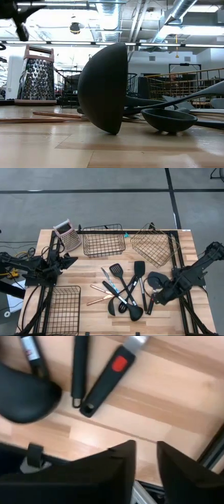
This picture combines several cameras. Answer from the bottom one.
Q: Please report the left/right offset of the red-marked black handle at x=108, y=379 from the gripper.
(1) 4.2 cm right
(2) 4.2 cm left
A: 2
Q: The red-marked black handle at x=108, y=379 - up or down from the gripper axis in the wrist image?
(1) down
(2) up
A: 2
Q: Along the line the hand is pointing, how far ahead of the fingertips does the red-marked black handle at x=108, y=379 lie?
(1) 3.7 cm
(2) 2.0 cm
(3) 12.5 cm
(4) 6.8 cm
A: 3
